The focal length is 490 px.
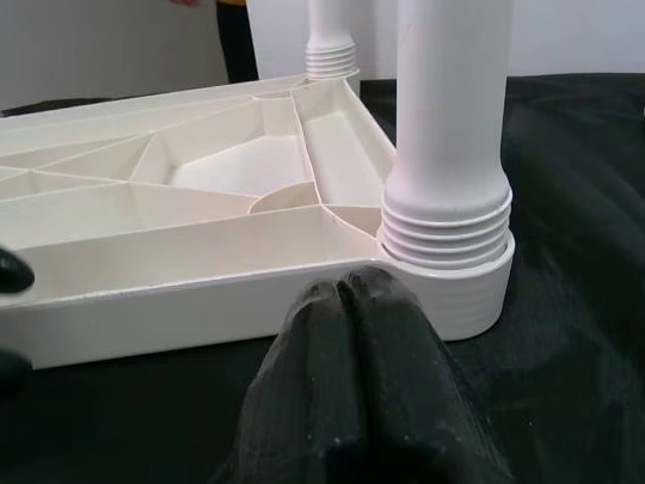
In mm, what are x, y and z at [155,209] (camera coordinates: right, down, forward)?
(-89, -17, 254)

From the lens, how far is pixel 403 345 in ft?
0.212

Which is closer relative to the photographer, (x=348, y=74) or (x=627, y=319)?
(x=627, y=319)

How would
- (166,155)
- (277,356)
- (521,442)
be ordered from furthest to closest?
(166,155), (521,442), (277,356)

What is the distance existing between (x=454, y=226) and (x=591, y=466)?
84mm

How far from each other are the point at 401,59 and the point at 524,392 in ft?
0.397

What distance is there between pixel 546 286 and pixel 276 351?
0.174m

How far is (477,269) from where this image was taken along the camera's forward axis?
0.175 metres

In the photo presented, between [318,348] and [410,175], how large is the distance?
120 millimetres

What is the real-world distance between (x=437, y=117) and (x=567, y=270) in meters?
0.110

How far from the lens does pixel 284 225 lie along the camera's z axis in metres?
0.207

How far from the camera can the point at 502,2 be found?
14.6 cm

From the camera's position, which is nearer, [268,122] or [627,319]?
[627,319]

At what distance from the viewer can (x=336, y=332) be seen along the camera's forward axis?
0.068 metres

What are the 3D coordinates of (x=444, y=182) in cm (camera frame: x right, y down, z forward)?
(4.2, -2.1, 16.8)

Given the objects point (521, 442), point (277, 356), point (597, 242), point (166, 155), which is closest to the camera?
point (277, 356)

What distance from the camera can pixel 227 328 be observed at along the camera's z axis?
19.0 centimetres

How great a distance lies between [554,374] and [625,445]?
1.18 inches

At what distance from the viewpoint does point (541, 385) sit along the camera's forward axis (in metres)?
0.171

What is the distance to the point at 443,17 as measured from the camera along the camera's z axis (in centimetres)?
14.5

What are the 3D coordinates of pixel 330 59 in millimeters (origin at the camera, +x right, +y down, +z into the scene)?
(7, -167, 444)

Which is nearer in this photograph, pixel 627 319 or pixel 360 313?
pixel 360 313

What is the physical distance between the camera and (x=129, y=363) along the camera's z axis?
193 mm
